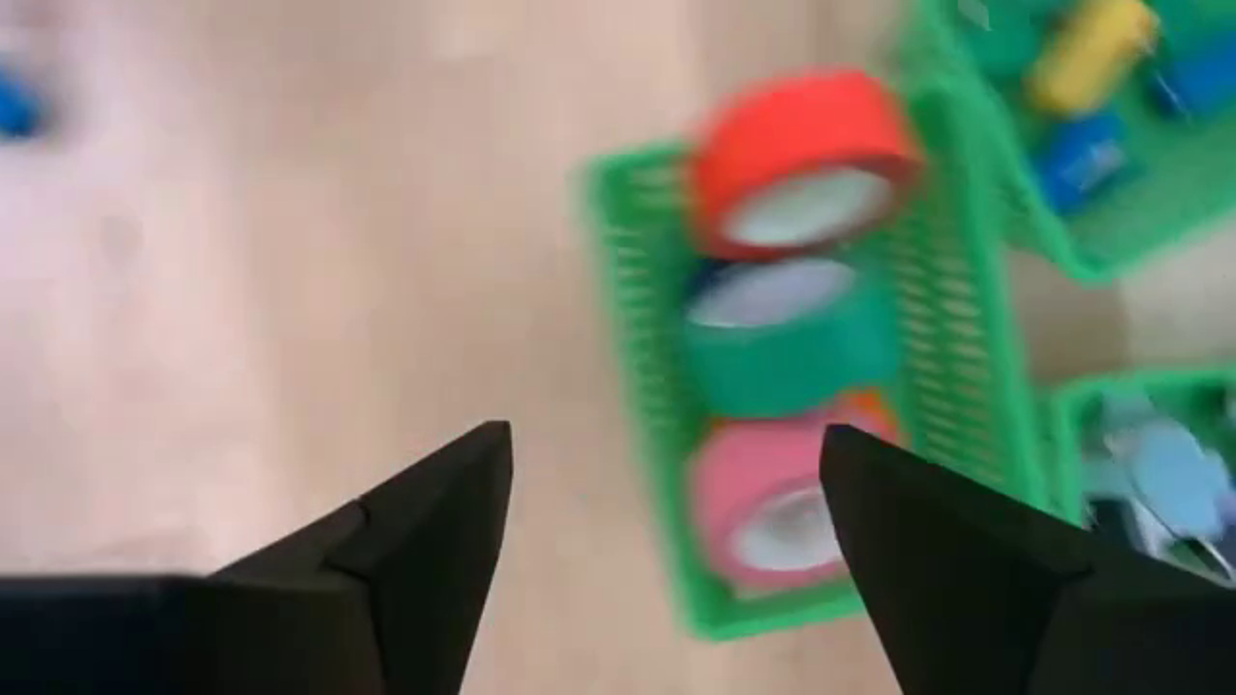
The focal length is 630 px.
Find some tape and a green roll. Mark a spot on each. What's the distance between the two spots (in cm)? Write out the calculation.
Tape: pixel (804, 163), depth: about 15.8 cm
Green roll: pixel (786, 321), depth: about 17.6 cm
Difference across the image: about 3.9 cm
Depth difference = 17.6 - 15.8 = 1.8 cm
Straight-line distance = sqrt(difference across the image^2 + depth difference^2) = sqrt(3.9^2 + 1.8^2) = 4.3 cm
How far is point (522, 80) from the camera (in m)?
0.234
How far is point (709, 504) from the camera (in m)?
0.186
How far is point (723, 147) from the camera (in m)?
0.167
